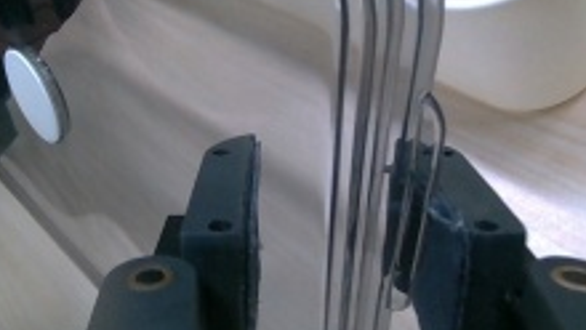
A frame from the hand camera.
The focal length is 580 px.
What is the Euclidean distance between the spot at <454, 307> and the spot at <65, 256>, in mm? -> Around 264 millimetres, point to point.
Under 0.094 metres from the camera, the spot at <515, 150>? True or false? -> False
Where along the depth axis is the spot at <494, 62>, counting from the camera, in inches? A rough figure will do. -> It's about 7 inches away.
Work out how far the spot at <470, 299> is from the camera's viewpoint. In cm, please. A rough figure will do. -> The camera is 8 centimetres from the spot at <470, 299>.
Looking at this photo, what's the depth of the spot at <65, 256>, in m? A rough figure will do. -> Approximately 0.30 metres.
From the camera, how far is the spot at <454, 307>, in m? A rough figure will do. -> Somewhere near 0.08 metres.
